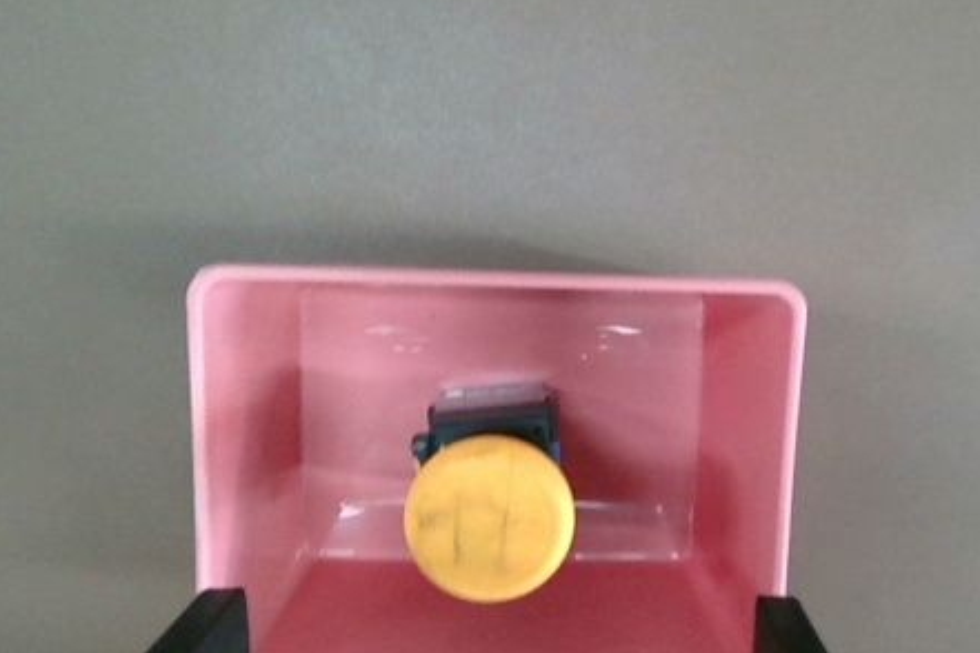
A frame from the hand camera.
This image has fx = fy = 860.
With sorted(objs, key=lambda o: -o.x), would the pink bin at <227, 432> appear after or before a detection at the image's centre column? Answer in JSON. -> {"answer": "after"}
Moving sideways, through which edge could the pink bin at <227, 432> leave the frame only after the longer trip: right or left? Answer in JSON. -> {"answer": "right"}
